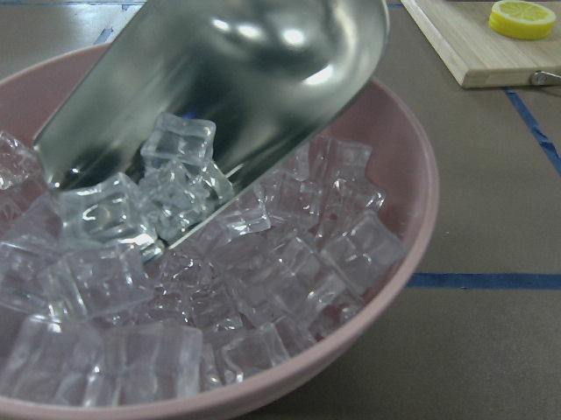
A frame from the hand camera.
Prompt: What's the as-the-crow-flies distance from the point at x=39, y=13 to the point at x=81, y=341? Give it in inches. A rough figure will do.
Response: Around 20 inches, point to point.

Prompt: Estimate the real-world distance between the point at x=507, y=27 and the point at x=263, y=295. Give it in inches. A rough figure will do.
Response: Around 16 inches.

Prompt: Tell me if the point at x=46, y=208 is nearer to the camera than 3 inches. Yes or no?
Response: no

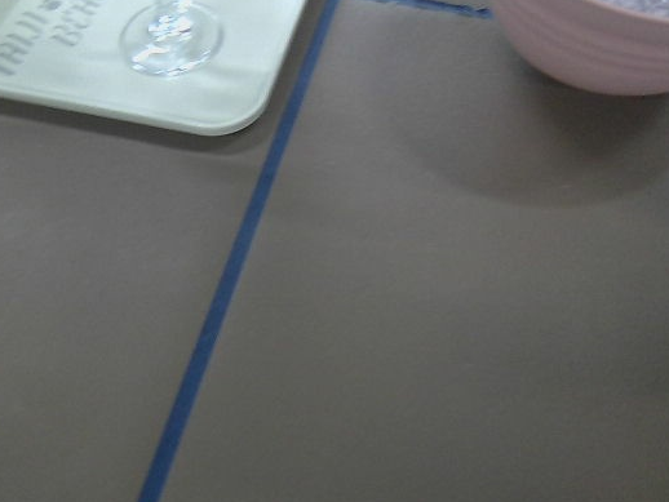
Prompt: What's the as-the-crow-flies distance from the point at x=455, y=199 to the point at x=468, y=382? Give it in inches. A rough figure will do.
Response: Around 4 inches, point to point.

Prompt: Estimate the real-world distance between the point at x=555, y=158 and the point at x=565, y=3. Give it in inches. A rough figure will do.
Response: Around 4 inches.

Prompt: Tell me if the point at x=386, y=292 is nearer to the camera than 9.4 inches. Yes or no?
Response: no

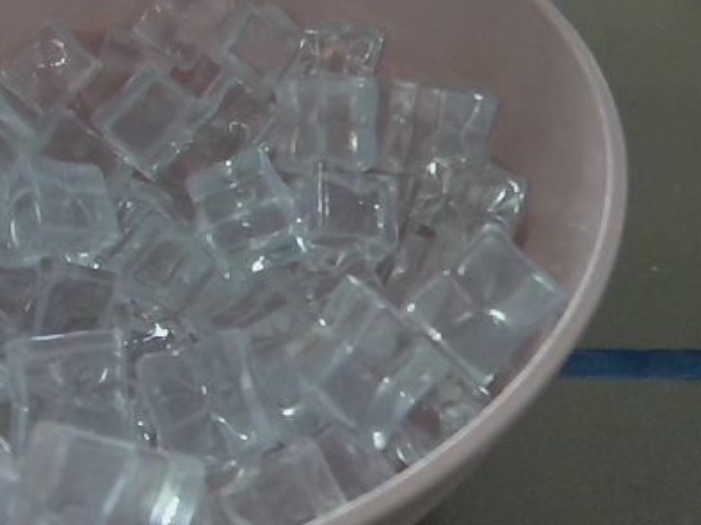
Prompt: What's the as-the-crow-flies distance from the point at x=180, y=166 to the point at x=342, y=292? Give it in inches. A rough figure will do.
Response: Around 3 inches, point to point.

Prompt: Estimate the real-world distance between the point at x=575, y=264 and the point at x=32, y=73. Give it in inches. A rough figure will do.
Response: Around 6 inches.

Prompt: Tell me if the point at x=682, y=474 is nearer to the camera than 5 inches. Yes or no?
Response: no

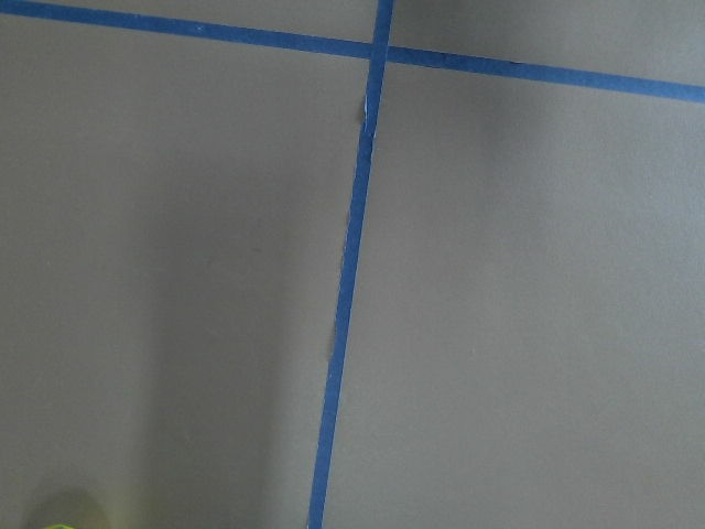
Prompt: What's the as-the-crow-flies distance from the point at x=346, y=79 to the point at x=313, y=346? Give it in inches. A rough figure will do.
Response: Around 7 inches, point to point.

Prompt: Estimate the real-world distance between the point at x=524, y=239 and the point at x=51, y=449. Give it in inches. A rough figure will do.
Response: Around 14 inches.

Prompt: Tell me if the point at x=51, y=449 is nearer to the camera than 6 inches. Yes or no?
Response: no

